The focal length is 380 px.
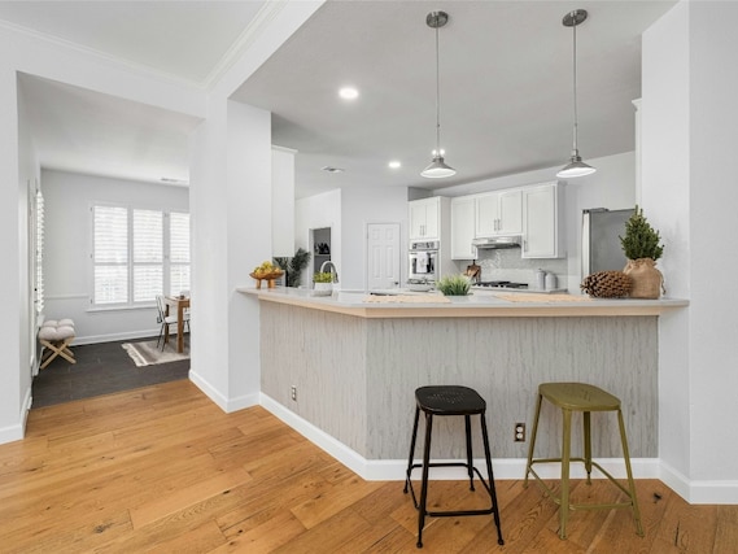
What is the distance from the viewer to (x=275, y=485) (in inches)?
86.9

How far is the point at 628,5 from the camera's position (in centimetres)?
208

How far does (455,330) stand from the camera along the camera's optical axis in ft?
7.28

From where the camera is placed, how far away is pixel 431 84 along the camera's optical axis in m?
3.00

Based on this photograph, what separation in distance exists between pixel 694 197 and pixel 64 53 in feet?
14.4

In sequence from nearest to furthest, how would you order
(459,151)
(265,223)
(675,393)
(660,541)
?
(660,541), (675,393), (265,223), (459,151)

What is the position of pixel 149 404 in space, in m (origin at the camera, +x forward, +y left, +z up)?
(3.48, 2.01, -1.17)

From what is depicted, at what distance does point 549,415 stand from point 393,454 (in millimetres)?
950

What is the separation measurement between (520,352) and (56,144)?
5526 millimetres

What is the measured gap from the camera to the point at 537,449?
7.29 feet

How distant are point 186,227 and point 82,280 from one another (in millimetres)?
1846

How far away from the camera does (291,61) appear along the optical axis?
263cm

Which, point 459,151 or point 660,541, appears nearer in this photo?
point 660,541

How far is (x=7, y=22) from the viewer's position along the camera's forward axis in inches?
105

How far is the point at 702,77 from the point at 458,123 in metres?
2.10

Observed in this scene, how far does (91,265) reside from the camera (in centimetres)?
616

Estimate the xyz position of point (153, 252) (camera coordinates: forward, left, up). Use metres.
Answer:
(6.76, 3.84, 0.44)

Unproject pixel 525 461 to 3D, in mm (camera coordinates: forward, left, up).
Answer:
(2218, -930, -1090)

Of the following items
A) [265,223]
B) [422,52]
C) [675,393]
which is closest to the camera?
[675,393]

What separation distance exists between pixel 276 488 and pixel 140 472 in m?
0.90

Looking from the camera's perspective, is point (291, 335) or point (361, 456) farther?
point (291, 335)

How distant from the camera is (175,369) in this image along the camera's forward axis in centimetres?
458

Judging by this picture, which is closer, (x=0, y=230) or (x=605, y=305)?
(x=605, y=305)
